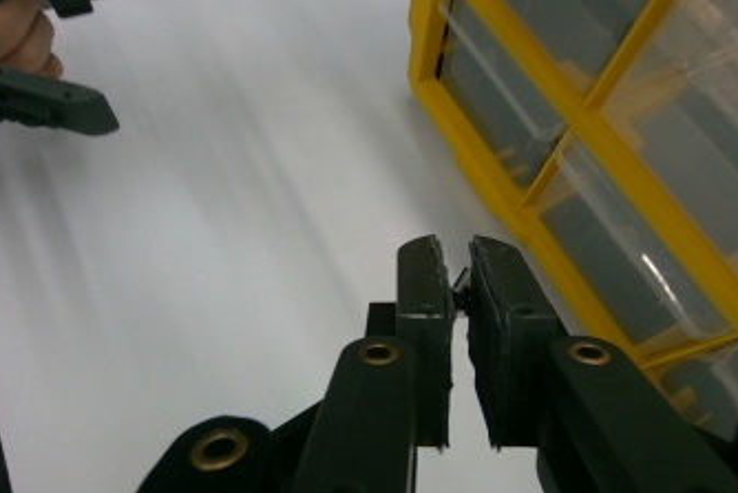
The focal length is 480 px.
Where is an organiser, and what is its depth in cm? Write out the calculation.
Position in the image: (639, 261)
Edges: (555, 178), (684, 339)
Span in pixels = √((684 - 555)² + (339 - 178)²) = 206 px
True span ≈ 10.8 cm
Depth = focal length × true span / span in pixels = 480 × 10.8 / 206 = 25.2 cm
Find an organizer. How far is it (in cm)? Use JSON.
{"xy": [655, 111], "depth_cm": 20.1}
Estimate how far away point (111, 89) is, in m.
0.347
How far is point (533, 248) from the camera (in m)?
0.315
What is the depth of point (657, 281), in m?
0.224
